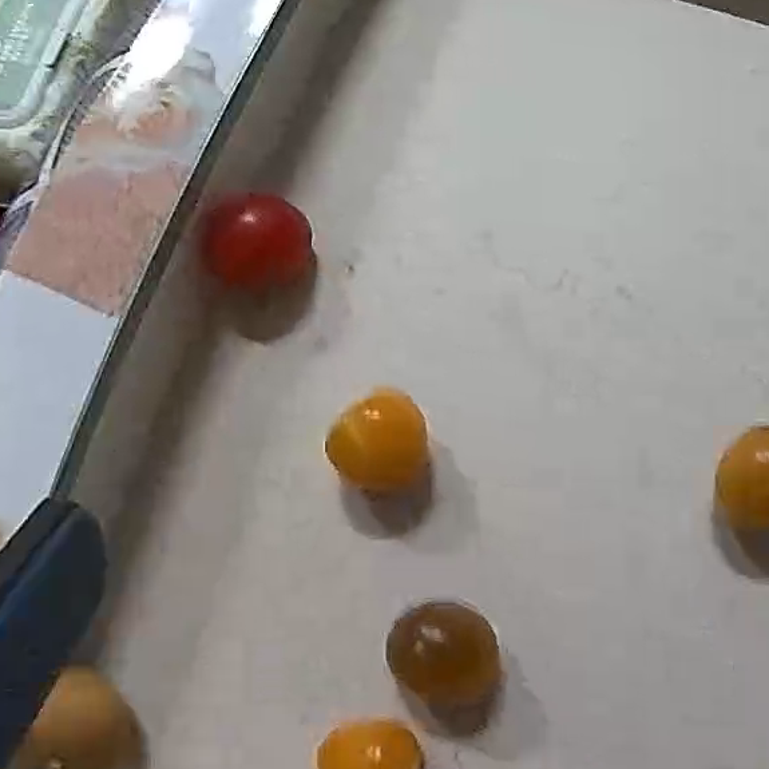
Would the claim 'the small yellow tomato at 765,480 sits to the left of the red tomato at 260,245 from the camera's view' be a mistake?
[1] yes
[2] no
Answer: 1
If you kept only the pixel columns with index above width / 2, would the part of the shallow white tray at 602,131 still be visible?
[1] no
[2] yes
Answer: 2
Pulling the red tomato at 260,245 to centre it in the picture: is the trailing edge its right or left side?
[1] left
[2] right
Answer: 1
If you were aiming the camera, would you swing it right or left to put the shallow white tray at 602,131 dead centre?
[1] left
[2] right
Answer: 2
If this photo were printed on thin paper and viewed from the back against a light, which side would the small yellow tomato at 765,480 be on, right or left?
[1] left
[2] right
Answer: 1
